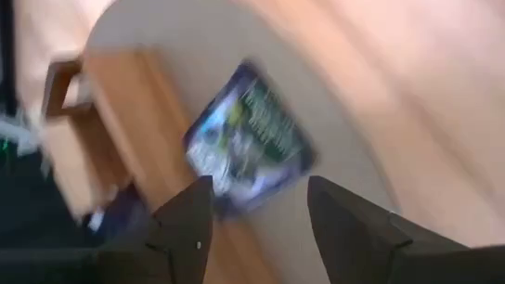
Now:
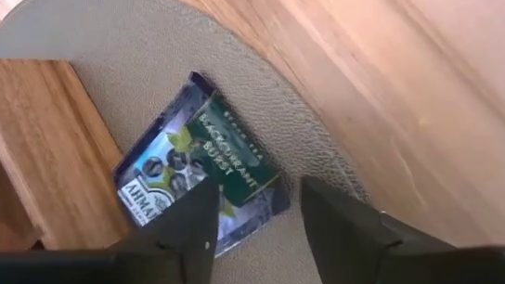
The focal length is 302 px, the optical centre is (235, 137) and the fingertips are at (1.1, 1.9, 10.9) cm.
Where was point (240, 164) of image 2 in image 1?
[275, 137]
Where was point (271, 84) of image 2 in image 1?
[302, 72]
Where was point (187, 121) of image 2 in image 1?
[238, 100]
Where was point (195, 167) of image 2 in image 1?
[242, 136]
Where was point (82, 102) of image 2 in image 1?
[159, 82]
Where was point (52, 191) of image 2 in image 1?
[140, 147]
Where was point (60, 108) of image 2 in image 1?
[145, 87]
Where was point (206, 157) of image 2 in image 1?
[250, 129]
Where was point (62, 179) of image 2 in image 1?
[147, 139]
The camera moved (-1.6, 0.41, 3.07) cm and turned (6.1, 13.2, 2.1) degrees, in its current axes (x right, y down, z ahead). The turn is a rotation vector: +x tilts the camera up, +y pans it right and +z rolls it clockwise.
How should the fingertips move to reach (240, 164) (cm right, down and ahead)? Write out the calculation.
Same point in image 1: (275, 137)
Lens distortion: small
Corrected for the turn = (275, 137) rotated by (-6.1, -13.2, -2.1) degrees = (206, 169)
Parallax in x = 206 - 240 = -34 px
Pixels from centre = 206 - 235 = -29 px
Depth = (focal length * move right - pixels from centre * move ahead) / parallax = (302 * (-1.6) - (-29) * 3.07) / (-34) = (-483.2 - (-89.03)) / (-34) = -394.17 / (-34) = 11.6 cm
Right of the camera = (x - centre x) * depth / focal length = (240 - 235) * 11.6 / 302 = 0.2 cm
Down from the camera = (y - centre y) * depth / focal length = (164 - 137) * 11.6 / 302 = 1.0 cm
Offset = (right, down, depth) - fingertips = (0.2, 1.0, 11.6) - (1.1, 1.9, 10.9) = (-0.9, -0.9, 0.7) cm
Between the fingers? maybe
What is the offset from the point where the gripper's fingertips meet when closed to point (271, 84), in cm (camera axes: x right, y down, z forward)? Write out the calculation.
Same point in image 1: (302, 72)
Lens distortion: small
Corrected for the turn = (302, 72) rotated by (-6.1, -13.2, -2.1) degrees = (229, 105)
Parallax in x = 229 - 271 = -42 px
Pixels from centre = 229 - 235 = -6 px
Depth = (focal length * move right - pixels from centre * move ahead) / parallax = (302 * (-1.6) - (-6) * 3.07) / (-42) = (-483.2 - (-18.42)) / (-42) = -464.78 / (-42) = 11.1 cm
Right of the camera = (x - centre x) * depth / focal length = (271 - 235) * 11.1 / 302 = 1.3 cm
Down from the camera = (y - centre y) * depth / focal length = (84 - 137) * 11.1 / 302 = -1.9 cm
Offset = (right, down, depth) - fingertips = (1.3, -1.9, 11.1) - (1.1, 1.9, 10.9) = (0.2, -3.8, 0.2) cm
Between the fingers? no
